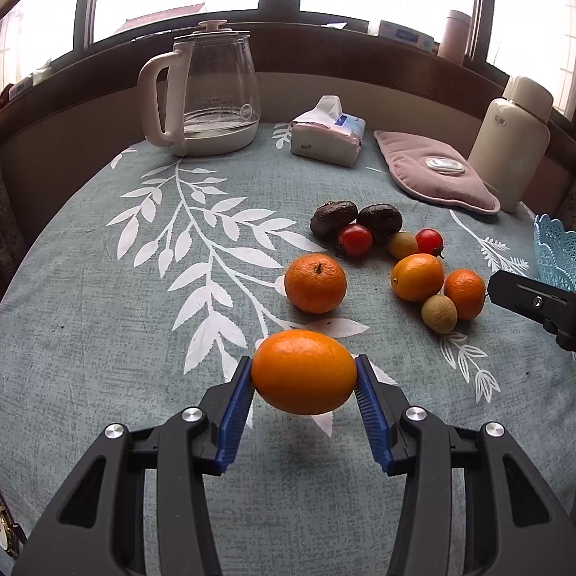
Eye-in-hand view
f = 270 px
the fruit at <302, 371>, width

~4.2cm.

